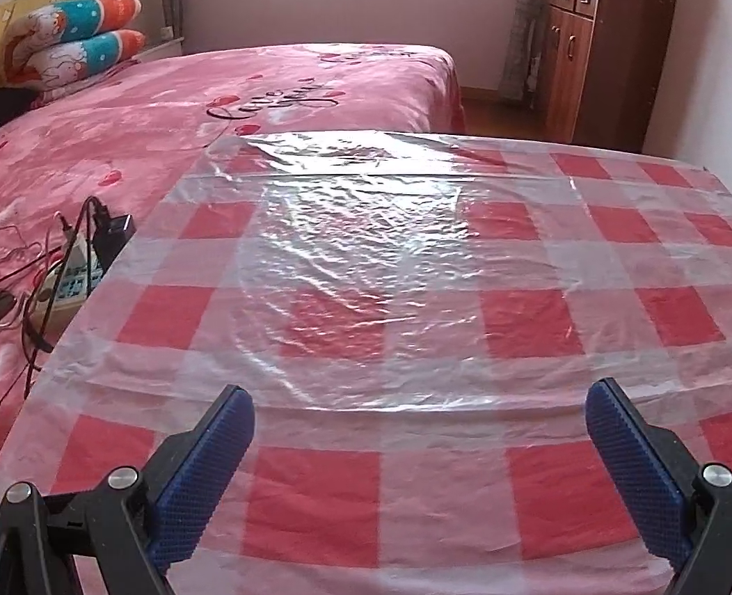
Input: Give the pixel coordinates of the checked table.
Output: x=426, y=316
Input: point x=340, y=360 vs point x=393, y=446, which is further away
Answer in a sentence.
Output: In this photo, of point x=340, y=360 and point x=393, y=446, the more distant one is point x=340, y=360.
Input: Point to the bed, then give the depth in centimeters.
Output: x=147, y=121, 85.6 centimetres
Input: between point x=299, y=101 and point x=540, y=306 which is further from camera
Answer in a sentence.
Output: Comparing point x=540, y=306 and point x=299, y=101, the more distant object is point x=299, y=101.
